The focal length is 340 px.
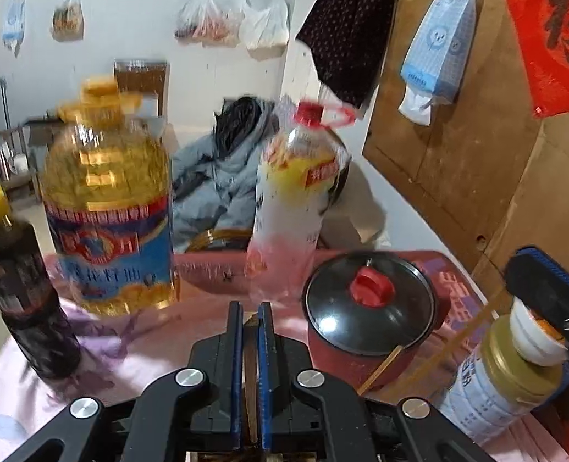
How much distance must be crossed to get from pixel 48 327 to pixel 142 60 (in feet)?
7.050

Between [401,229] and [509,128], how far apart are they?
1.600ft

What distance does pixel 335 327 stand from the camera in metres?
0.374

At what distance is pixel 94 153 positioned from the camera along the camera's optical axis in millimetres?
312

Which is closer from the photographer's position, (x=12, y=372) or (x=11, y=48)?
(x=12, y=372)

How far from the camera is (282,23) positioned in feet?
6.324

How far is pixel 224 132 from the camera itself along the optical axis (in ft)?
3.659

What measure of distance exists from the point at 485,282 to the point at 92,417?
31.59 inches

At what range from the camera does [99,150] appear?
0.314 metres

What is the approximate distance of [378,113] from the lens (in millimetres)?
1092

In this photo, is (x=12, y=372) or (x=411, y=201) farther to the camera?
(x=411, y=201)

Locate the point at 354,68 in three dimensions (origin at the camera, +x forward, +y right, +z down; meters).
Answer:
(1.013, 0.241, -0.534)

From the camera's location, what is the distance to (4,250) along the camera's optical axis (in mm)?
237

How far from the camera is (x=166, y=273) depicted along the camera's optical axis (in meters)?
0.432

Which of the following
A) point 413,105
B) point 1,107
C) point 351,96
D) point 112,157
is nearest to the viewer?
point 112,157

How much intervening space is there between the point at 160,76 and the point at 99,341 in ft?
6.777

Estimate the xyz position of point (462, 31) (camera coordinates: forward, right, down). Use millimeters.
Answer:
(626, 439, -469)

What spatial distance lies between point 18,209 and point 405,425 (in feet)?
7.851

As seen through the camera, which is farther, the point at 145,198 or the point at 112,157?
the point at 145,198

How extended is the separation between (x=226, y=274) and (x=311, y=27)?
2.977 feet

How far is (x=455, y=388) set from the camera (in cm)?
37.0

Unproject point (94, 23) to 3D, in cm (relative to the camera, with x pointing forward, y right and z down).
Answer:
(164.6, -120.7, -137.2)

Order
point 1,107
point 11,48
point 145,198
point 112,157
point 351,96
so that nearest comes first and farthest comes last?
point 112,157 → point 145,198 → point 351,96 → point 11,48 → point 1,107
